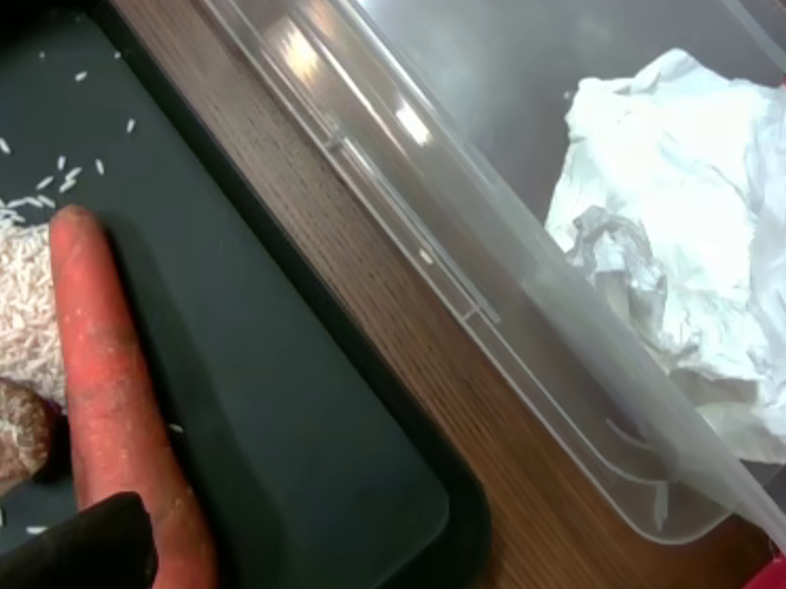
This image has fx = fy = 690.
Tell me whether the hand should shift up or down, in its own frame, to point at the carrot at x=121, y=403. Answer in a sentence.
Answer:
In the gripper's frame, pointing straight at the carrot at x=121, y=403 requires the gripper to move down.
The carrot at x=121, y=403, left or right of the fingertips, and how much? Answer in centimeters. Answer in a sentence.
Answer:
Taken left-right from the claw, the carrot at x=121, y=403 is located 11.8 cm to the left.
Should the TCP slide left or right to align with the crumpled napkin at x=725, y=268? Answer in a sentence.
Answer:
The crumpled napkin at x=725, y=268 is positioned to the gripper's right.
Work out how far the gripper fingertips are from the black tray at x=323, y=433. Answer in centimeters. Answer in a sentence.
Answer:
The black tray at x=323, y=433 lies roughly 16.9 cm from the fingertips.
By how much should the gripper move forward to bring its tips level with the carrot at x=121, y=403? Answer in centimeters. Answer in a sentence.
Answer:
The forward distance from the fingertips along the gripper's axis to the carrot at x=121, y=403 is 10.9 cm.
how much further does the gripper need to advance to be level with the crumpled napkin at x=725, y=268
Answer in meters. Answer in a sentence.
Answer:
Along the tool axis, the crumpled napkin at x=725, y=268 sits beyond the tool tip by 0.124 m.
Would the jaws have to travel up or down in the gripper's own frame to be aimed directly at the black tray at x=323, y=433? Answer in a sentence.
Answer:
In the gripper's own frame, pointing straight at the black tray at x=323, y=433 requires the gripper to move down.
